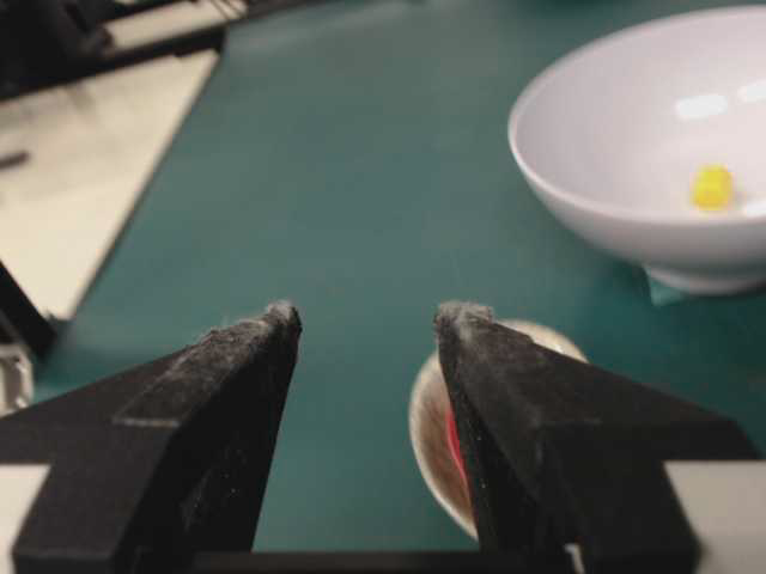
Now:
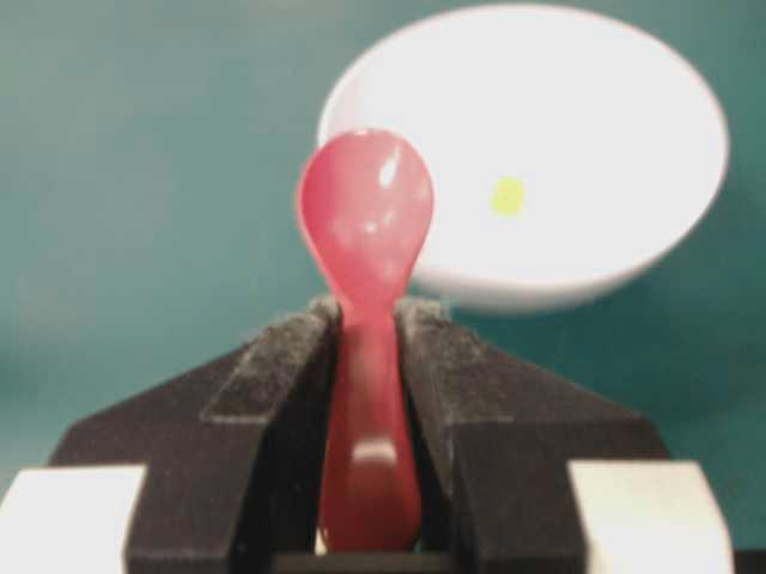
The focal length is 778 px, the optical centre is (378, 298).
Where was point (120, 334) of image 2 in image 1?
[324, 346]
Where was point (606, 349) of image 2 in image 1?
out of view
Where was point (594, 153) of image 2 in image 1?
out of view
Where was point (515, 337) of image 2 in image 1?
[742, 307]
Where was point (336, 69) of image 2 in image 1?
hidden
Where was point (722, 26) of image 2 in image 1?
out of view
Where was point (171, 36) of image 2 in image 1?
[362, 114]
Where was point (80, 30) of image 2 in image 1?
[283, 123]
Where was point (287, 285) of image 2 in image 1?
[485, 288]
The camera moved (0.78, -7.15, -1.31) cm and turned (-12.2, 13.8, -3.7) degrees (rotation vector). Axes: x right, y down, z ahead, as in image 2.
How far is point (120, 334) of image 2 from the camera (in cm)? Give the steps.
Match in image 1: (324, 346)
Lens distortion: small
Corrected for the turn = (324, 346) rotated by (12.2, -13.8, 3.7) degrees = (129, 167)
Disparity in y = 167 - 334 = -167 px
Pixels from centre = 167 - 298 = -131 px
Depth = (focal length * move down - pixels from centre * move ahead) / disparity = (778 * (-7.15) - (-131) * (-1.31)) / (-167) = (-5562.7 - 171.61) / (-167) = -5734.31 / (-167) = 34.3 cm
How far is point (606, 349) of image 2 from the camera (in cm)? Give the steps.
Match in image 1: out of view, so can't triangulate
Estimated depth: about 31.7 cm
